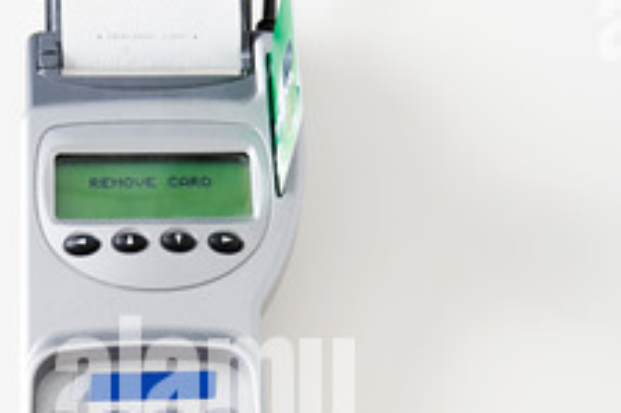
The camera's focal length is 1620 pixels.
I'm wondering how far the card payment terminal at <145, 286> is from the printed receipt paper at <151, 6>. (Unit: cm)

~9.4 centimetres

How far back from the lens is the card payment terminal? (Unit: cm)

~50.3 centimetres

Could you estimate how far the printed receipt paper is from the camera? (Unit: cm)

~52.3 centimetres

